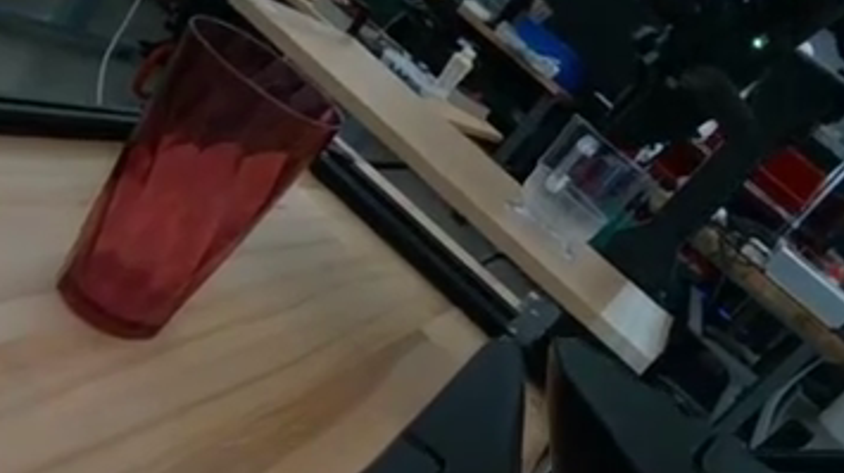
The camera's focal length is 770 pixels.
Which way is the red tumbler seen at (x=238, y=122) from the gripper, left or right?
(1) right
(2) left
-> 2
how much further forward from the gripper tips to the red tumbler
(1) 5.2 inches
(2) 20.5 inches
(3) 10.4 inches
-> 3
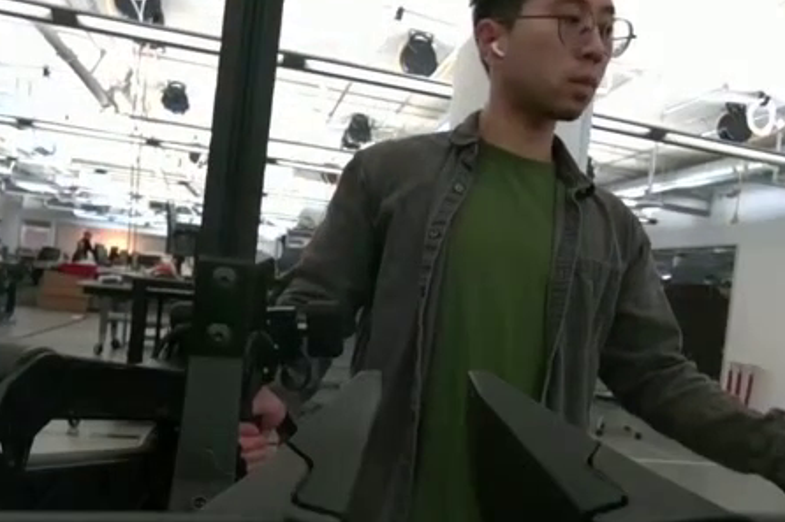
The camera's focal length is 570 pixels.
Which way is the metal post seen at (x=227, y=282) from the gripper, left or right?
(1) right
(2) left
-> 2
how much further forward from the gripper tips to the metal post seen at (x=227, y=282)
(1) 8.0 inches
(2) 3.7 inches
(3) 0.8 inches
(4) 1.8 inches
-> 2
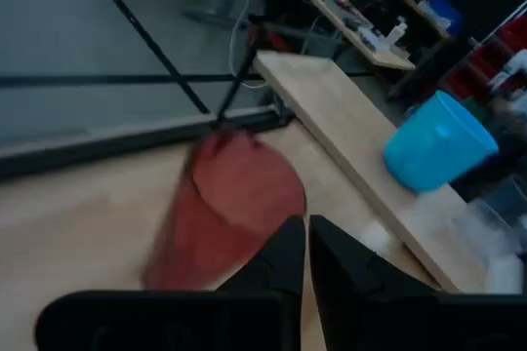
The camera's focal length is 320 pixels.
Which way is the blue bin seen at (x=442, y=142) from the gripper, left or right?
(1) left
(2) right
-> 2
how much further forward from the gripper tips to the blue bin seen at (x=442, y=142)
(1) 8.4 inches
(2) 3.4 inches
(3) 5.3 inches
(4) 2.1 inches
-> 1
